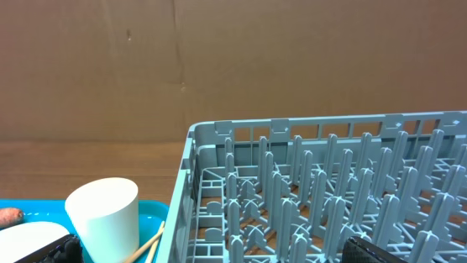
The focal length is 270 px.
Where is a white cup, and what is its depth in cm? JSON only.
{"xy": [102, 204], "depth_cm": 29.1}
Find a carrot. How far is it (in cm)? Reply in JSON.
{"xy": [3, 218], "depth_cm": 37.8}
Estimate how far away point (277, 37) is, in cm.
52.6
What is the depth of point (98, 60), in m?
0.593
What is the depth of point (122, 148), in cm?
63.8
